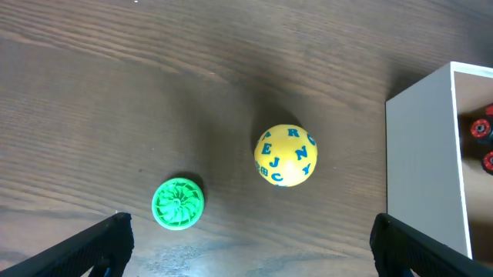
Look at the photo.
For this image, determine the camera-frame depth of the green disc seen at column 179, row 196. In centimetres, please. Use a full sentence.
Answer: Measured from the camera, the green disc seen at column 179, row 196 is 25.5 centimetres away.
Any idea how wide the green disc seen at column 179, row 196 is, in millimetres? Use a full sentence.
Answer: A gripper closing on the green disc seen at column 179, row 196 needs an opening of about 51 millimetres.
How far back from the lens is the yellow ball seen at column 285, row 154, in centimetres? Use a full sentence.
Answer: The depth of the yellow ball seen at column 285, row 154 is 23.7 centimetres.
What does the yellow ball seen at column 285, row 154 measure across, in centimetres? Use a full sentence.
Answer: The yellow ball seen at column 285, row 154 is roughly 6.2 centimetres across.
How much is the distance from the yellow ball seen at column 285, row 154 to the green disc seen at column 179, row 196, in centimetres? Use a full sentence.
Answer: As the crow flies, the yellow ball seen at column 285, row 154 to the green disc seen at column 179, row 196 is 11.6 centimetres.
